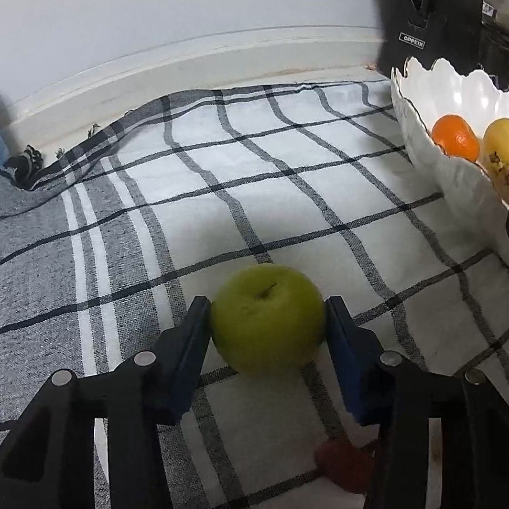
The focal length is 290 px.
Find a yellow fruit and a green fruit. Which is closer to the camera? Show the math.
Yellow fruit: pixel (508, 140), depth ≈ 18.4 cm
Green fruit: pixel (266, 314), depth ≈ 9.9 cm
Compare the depths: 9.9 < 18.4
Closer to the camera: green fruit
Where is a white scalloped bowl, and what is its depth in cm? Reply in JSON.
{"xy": [423, 94], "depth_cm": 23.7}
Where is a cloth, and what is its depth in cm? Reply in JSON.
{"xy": [200, 187], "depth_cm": 20.6}
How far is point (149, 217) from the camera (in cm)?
18.8
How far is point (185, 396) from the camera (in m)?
0.072
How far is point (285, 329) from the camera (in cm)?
9.6
